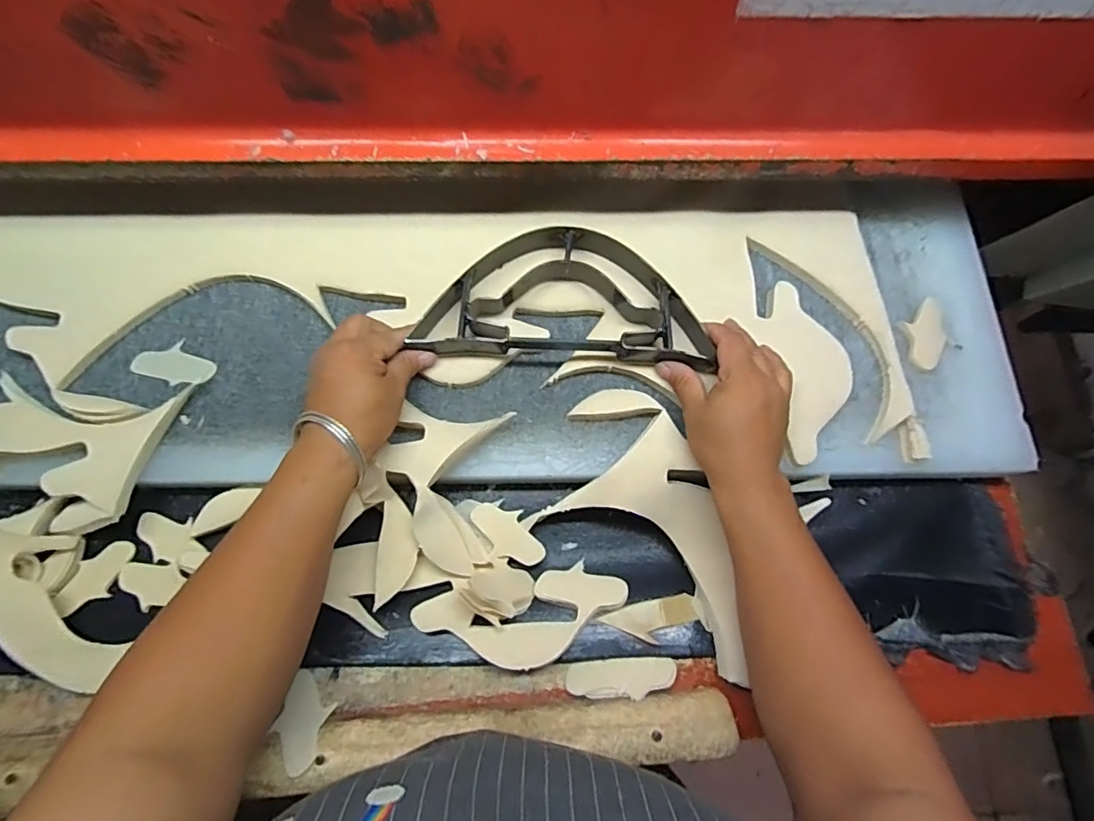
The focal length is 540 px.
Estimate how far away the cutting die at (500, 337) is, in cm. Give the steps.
Edges: (409, 333), (716, 355)
True size ≈ 26.9 cm
Size in the image = √((716 − 409)² + (355 − 333)²) = 308 px
Distance = focal length × true size ÷ size in the image = 540 × 26.9 ÷ 308 = 47.2 cm
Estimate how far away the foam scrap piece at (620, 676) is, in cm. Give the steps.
Edges: (564, 682), (676, 677)
True size ≈ 8.7 cm
Size in the image = √((676 − 564)² + (682 − 677)²) = 112 px
Distance = focal length × true size ÷ size in the image = 540 × 8.7 ÷ 112 = 41.9 cm
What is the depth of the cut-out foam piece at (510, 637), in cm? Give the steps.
Edges: (419, 630), (627, 585)
True size ≈ 16.7 cm
Size in the image = √((627 − 419)² + (630 − 585)²) = 213 px
Distance = focal length × true size ÷ size in the image = 540 × 16.7 ÷ 213 = 42.3 cm
